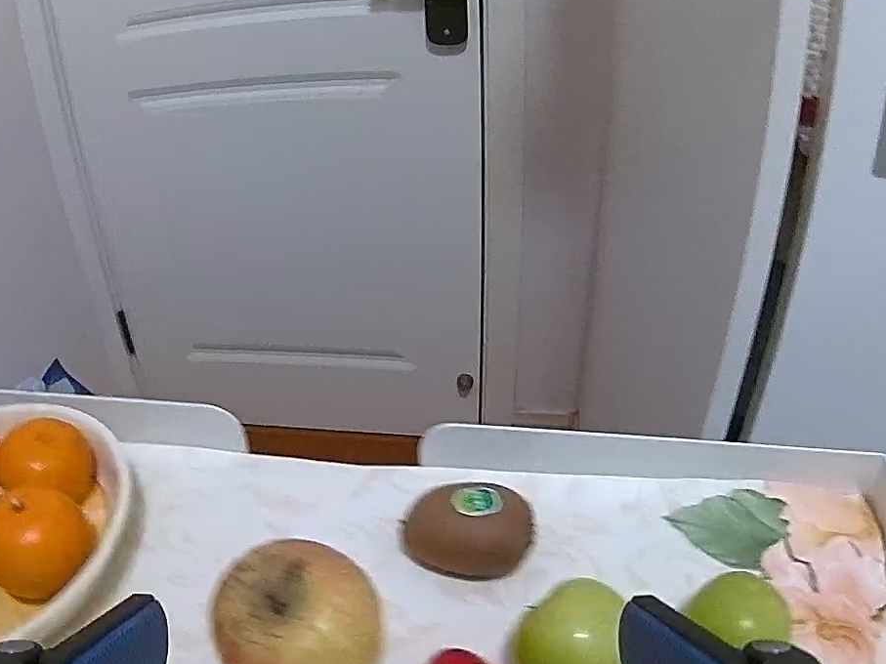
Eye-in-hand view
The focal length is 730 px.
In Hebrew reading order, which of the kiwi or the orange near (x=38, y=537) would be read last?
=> the orange
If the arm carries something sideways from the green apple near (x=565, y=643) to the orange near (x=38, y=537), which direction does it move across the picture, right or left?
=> left
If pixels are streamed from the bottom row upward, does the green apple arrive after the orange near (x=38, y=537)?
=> no
